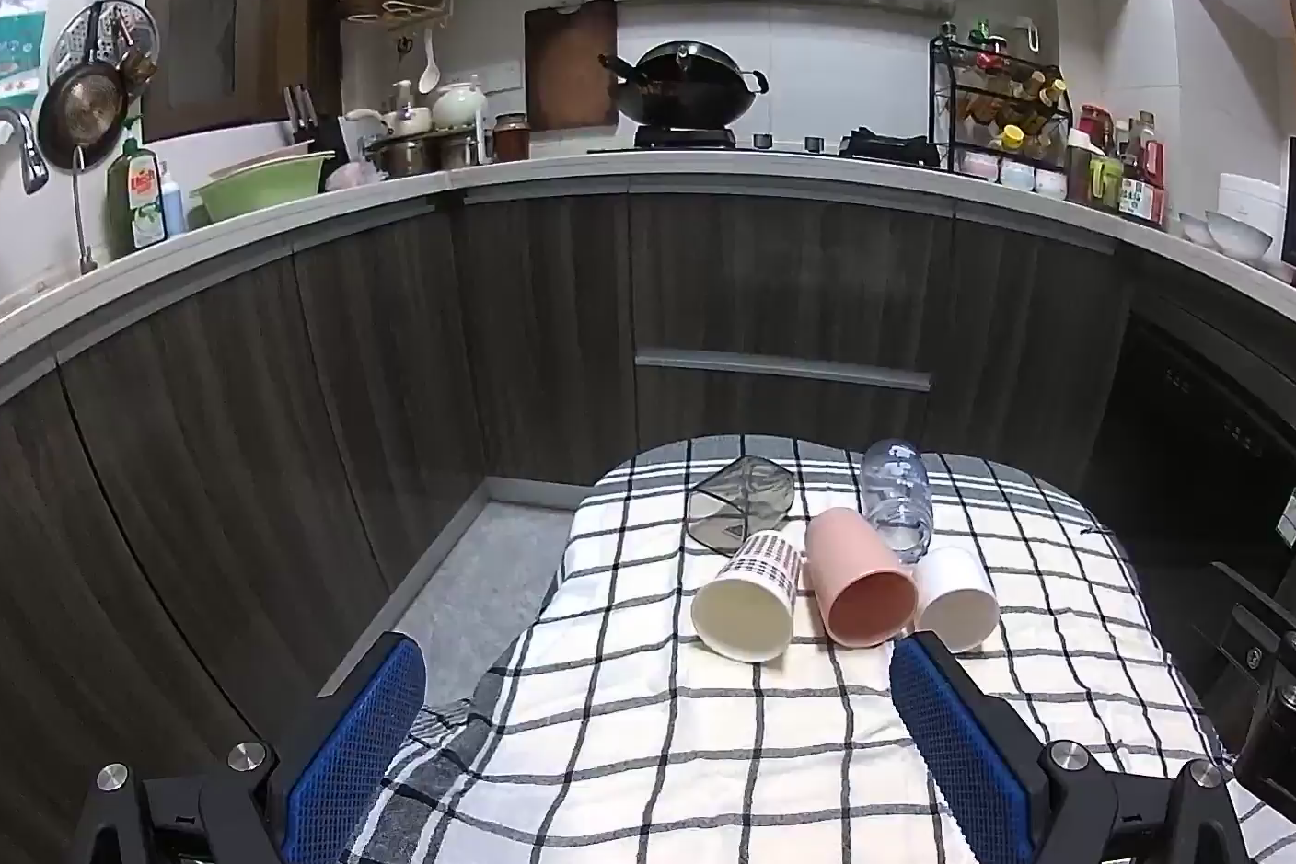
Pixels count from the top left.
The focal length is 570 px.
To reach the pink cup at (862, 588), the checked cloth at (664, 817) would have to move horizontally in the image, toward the right.
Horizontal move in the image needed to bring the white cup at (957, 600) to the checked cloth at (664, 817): left.
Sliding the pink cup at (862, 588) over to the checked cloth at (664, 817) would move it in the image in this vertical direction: down.
